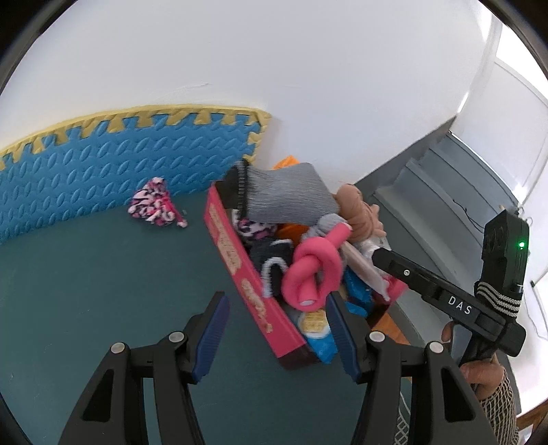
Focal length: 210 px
For this photo, is the point at 436,219 or the point at 394,123 closer to the camera? Return JSON.
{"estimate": "point at 394,123"}

If I'm looking through this camera, how far away is the point at 376,128, in centimetres? Return JSON.
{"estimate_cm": 56.1}

Let me know the depth of the point at 129,331. [centimetres] Return JSON.
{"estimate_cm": 15.3}

whether the point at 315,230 is farther from the viewer than the point at 447,168
Return JSON.
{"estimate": false}

Depth reading at the point at 264,309, in centimetres? Return JSON.
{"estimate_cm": 18.8}

Straight-line distance, the point at 315,230 to the point at 436,219, in centimetres? Return JSON.
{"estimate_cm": 101.1}

